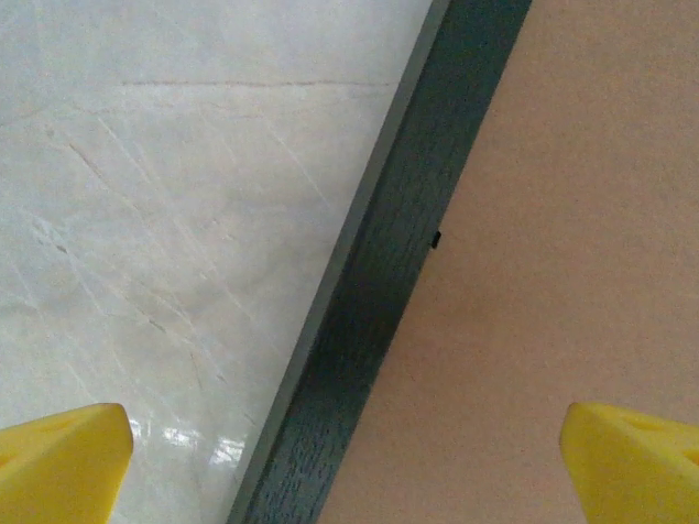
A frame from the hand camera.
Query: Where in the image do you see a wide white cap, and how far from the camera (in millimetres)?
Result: no wide white cap in view
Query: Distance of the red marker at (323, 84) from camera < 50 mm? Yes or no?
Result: not visible
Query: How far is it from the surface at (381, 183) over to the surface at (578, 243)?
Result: around 74 mm
